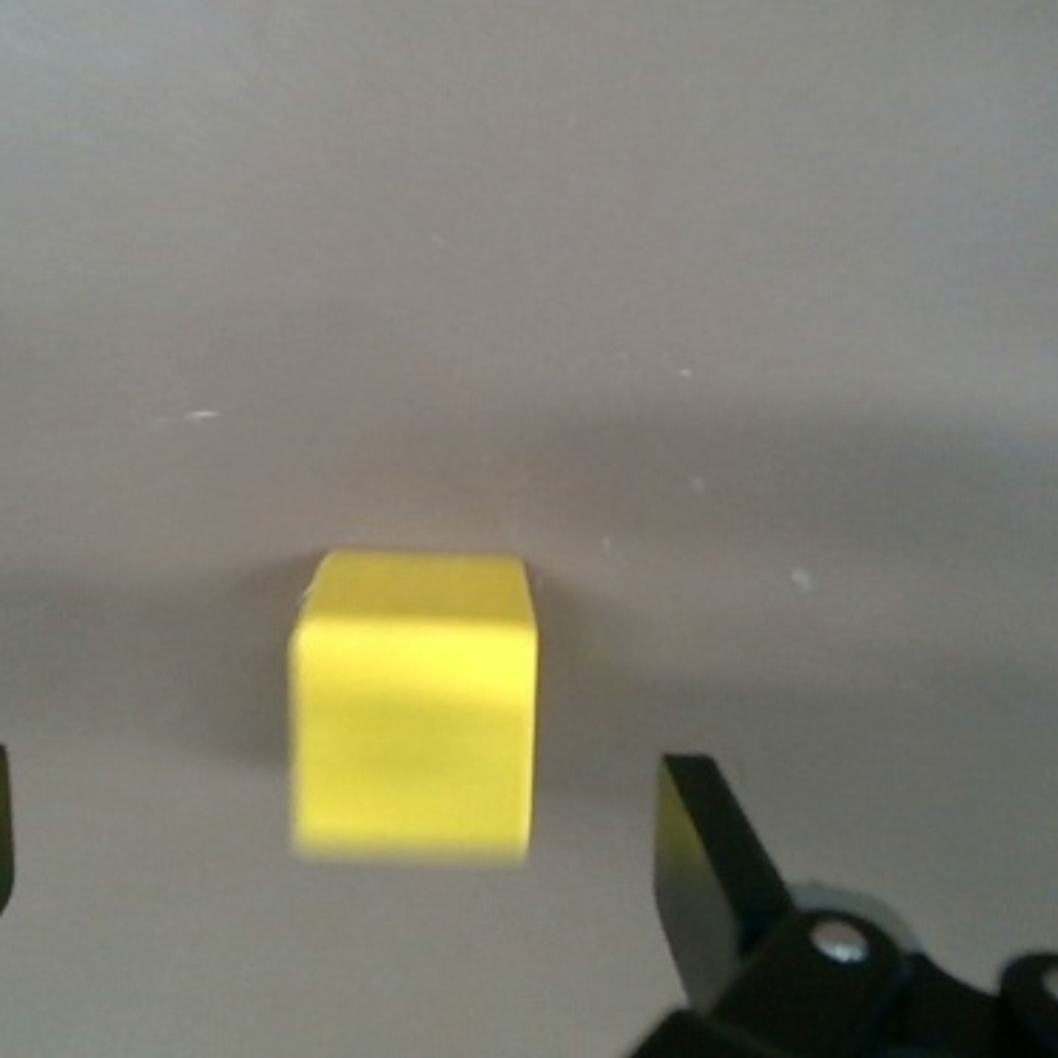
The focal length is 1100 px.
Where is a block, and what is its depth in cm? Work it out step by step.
Position in the image: (413, 703)
Edge pixels: (288, 706), (536, 706)
Size in the image = 536 - 288 = 248 px
Physical size: about 5.0 cm
Depth = focal length * physical size / size in the image = 1100 * 5.0 / 248 = 22.2 cm
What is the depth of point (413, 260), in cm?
25.6
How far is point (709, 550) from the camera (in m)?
0.265
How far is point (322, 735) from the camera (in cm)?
22.5
